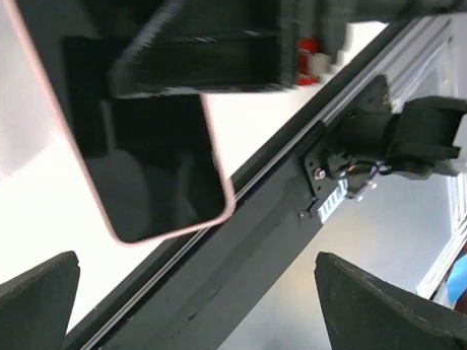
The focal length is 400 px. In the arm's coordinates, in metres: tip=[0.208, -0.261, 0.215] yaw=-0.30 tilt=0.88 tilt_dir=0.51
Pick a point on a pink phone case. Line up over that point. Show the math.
Pink phone case: at (41, 71)
Going straight down, the gripper lands at: (26, 178)
Offset right in the picture ~ -0.020 m (as if seen from straight overhead; perspective puts the point's pixel right of the landing spot)
Offset up in the picture ~ 0.070 m
Picture right, in the arm's axes = (cos(yaw), sin(yaw)) = (cos(-0.30), sin(-0.30)) = (0.955, -0.296)
Picture up, in the arm's axes = (-sin(yaw), cos(yaw)) = (0.296, 0.955)
Move = offset right * picture right + offset up * picture up = -0.020 * (0.955, -0.296) + 0.070 * (0.296, 0.955) = (0.002, 0.073) m
New position = tip + move = (0.208, -0.261) + (0.002, 0.073) = (0.210, -0.188) m
Length of the move = sqrt(0.002**2 + 0.073**2) = 0.073 m
Lined up before moving (within 0.02 m)? 0.073 >= 0.02, so no
